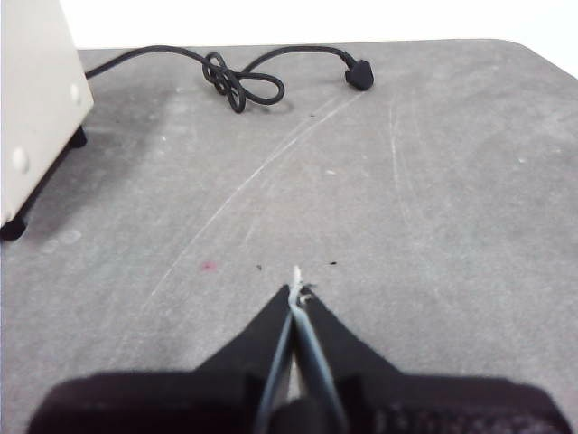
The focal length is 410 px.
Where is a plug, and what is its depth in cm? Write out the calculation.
Pixel: (358, 73)
Endpoints: (352, 67), (371, 86)
Size in the image = √((371 - 352)² + (86 - 67)²) = 27 px
Actual size ≈ 3.5 cm
Depth = focal length · actual size / size in the image = 410 · 3.5 / 27 = 53.1 cm
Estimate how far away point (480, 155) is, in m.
0.402
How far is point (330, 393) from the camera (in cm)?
7.7
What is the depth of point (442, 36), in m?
0.700
